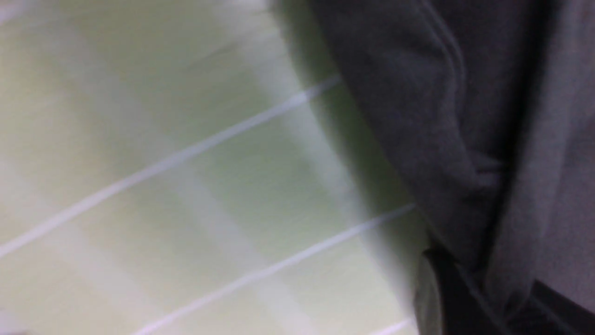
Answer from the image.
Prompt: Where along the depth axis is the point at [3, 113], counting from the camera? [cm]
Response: 11.6 centimeters

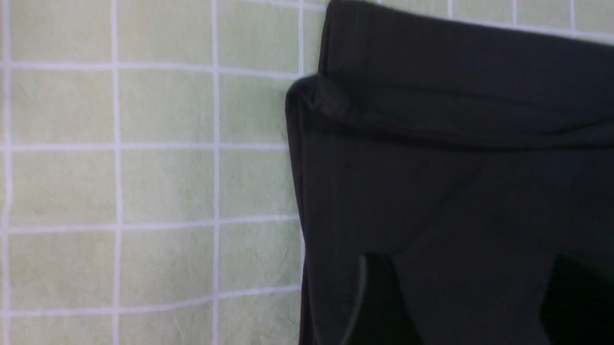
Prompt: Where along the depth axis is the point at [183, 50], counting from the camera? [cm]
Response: 21.8 centimeters

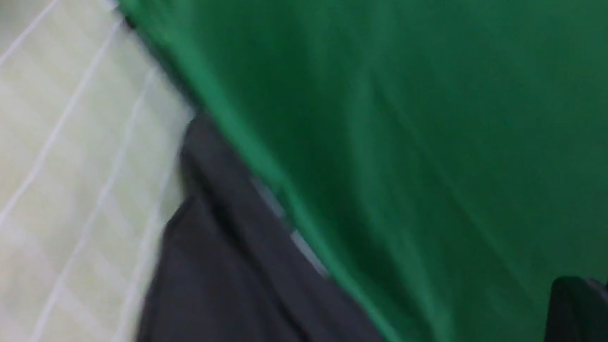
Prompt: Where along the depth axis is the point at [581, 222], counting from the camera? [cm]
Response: 76.9 centimeters

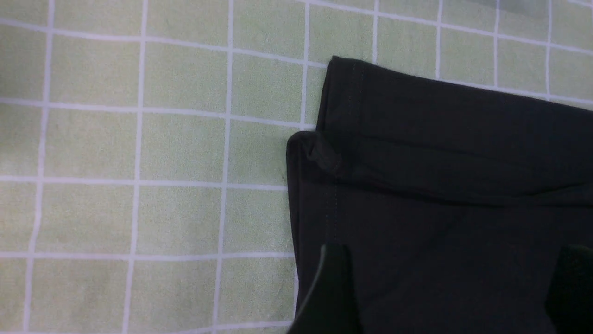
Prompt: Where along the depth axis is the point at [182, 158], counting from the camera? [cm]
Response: 23.3 centimeters

